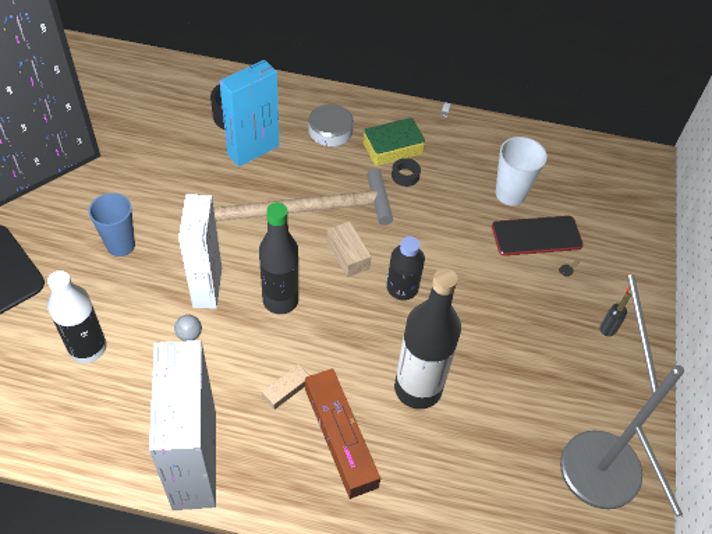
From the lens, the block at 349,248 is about five feet away.
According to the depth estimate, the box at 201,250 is four feet from the camera.
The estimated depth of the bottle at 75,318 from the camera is four feet.
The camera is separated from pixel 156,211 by five feet.
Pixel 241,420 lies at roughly four feet from the camera.
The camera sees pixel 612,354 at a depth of four feet.
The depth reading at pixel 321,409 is four feet.
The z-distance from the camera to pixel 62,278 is four feet.
